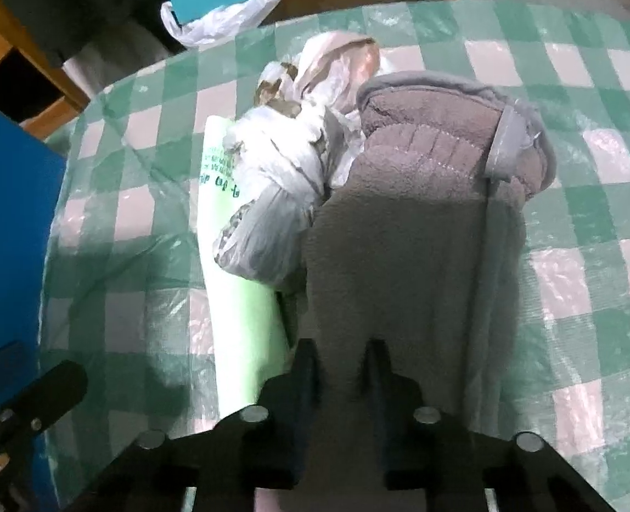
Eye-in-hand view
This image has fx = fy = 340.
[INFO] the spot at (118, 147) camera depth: 0.207 meters
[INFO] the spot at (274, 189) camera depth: 0.141 meters
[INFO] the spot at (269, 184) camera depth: 0.142 meters
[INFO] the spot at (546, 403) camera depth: 0.119 meters
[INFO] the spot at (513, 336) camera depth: 0.112 meters
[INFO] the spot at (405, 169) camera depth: 0.117 meters
